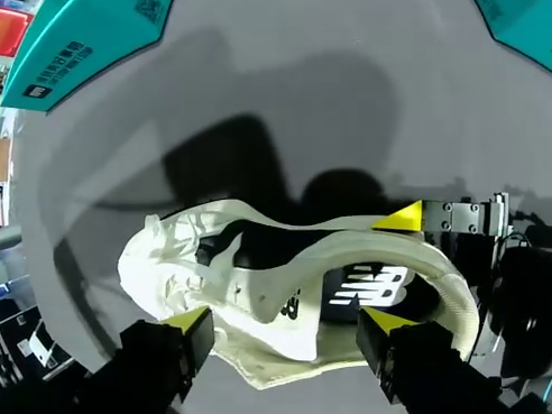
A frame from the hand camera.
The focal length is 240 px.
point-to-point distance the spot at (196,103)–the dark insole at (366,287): 22 cm
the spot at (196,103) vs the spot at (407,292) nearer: the spot at (407,292)
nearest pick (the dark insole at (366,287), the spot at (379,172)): the dark insole at (366,287)
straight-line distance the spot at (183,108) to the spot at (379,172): 20 cm
